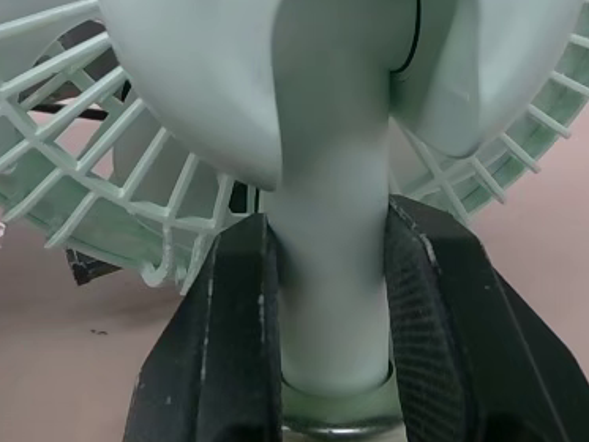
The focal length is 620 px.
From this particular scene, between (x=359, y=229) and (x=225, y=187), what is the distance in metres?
0.02

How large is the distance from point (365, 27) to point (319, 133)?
1.5 centimetres

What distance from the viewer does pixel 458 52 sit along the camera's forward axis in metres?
0.07

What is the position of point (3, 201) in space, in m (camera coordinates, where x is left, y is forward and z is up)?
(0.047, 0.098, 0.003)

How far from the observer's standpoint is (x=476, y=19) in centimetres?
6.2

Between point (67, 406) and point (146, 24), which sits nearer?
point (146, 24)

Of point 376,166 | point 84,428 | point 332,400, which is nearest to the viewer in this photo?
point 376,166

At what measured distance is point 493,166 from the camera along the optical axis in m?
0.12

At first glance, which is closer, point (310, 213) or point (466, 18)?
point (466, 18)

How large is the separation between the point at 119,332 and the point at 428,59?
20.8 cm

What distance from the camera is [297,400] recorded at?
11.0 centimetres

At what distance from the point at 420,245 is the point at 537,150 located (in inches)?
2.37

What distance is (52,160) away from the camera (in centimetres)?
9.5

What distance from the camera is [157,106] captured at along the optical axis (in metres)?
0.06

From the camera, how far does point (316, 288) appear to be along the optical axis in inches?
3.74

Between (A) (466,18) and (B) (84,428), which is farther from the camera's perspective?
(B) (84,428)

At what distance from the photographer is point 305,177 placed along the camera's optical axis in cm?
8.3

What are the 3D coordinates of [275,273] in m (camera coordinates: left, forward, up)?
(0.003, 0.082, -0.007)

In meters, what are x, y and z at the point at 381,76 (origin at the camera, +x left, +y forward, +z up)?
(-0.011, 0.076, 0.018)

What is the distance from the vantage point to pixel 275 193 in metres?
0.09

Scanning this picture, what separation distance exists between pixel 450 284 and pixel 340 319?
32mm

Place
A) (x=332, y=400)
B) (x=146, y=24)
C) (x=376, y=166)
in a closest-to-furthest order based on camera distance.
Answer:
(x=146, y=24) < (x=376, y=166) < (x=332, y=400)
